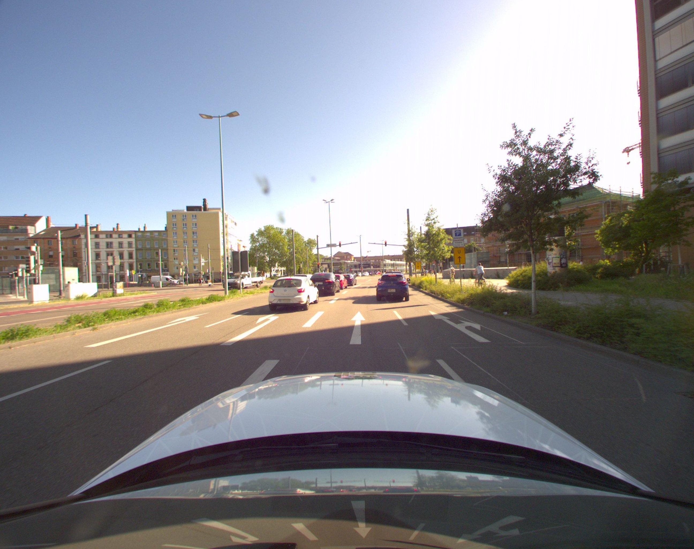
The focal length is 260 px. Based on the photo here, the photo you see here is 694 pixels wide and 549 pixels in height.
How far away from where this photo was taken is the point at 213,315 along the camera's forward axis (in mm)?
9967

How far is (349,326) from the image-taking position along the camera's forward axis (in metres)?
7.46

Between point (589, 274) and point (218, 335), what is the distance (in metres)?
20.4

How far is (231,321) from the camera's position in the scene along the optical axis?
872 centimetres

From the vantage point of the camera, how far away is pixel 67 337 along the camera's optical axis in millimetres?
6641

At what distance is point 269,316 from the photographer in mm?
9576

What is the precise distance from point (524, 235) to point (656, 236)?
10360 mm

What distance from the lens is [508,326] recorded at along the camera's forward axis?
7184 mm

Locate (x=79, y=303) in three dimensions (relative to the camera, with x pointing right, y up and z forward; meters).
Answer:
(-18.07, -2.01, 17.26)

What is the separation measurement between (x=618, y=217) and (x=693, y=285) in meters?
17.1

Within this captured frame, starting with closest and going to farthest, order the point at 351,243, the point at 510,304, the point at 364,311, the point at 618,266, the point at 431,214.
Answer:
1. the point at 510,304
2. the point at 364,311
3. the point at 431,214
4. the point at 618,266
5. the point at 351,243

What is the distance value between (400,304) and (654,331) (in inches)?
349

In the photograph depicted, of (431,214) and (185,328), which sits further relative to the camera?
(431,214)

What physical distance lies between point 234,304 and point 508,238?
12674mm

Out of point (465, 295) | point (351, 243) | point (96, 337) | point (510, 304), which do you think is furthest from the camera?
point (351, 243)

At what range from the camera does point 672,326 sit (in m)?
4.00

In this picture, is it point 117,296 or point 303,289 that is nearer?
point 303,289

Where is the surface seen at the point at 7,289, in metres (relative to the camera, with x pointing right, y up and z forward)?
(-64.16, -3.01, 48.36)

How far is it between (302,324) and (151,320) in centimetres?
551

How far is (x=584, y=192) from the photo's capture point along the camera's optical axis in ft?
22.6

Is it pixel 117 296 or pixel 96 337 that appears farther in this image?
pixel 117 296

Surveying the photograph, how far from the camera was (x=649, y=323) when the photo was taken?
14.6ft

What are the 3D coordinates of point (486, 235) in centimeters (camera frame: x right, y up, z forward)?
(457, 124, 880)
